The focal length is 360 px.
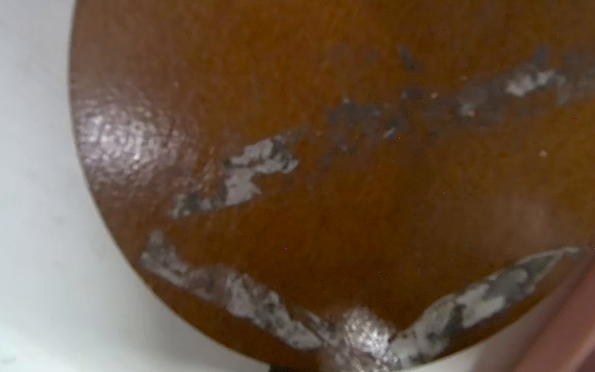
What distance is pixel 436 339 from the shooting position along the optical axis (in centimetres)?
8.4

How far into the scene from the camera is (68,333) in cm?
9.1

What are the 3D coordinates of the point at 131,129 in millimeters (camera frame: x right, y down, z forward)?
(-31, -10, 67)

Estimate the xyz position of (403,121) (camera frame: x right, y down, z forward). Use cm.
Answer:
(2.0, -1.2, 6.9)

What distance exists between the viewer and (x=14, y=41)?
0.07m

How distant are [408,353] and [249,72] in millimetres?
67

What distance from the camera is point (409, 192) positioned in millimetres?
73

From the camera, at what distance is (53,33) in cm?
6.8

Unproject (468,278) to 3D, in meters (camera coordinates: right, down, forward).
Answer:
(0.036, 0.018, 0.079)

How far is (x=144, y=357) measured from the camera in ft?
0.31

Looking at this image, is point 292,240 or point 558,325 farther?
point 558,325

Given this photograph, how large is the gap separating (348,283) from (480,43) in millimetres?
51

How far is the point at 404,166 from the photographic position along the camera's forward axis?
2.81 inches

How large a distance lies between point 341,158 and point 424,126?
0.65 inches

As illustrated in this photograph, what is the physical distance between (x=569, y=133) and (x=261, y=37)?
6.2cm

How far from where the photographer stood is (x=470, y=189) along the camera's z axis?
0.242 ft

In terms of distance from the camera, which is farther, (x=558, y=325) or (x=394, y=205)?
(x=558, y=325)

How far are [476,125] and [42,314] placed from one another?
106 mm

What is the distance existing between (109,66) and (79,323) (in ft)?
0.20

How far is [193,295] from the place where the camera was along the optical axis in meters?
0.08
